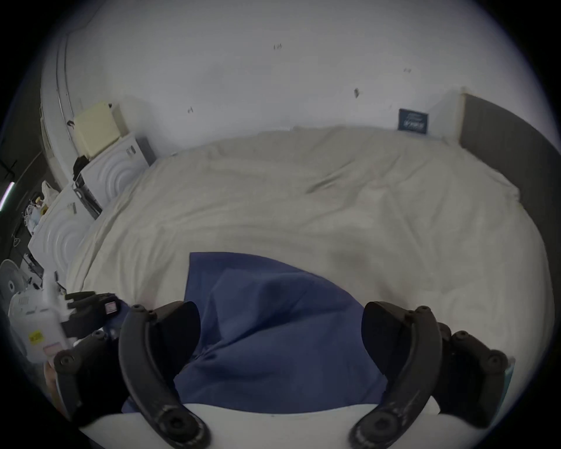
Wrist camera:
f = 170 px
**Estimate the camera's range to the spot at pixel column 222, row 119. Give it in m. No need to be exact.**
approximately 0.83 m

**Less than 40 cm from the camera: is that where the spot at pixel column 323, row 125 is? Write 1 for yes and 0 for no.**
0

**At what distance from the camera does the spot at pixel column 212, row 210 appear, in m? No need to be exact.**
approximately 0.34 m

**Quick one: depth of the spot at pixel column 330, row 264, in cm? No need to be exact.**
approximately 21 cm

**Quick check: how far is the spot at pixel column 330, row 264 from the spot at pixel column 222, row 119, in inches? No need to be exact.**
approximately 40 in

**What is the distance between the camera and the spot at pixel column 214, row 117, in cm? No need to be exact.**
approximately 82 cm

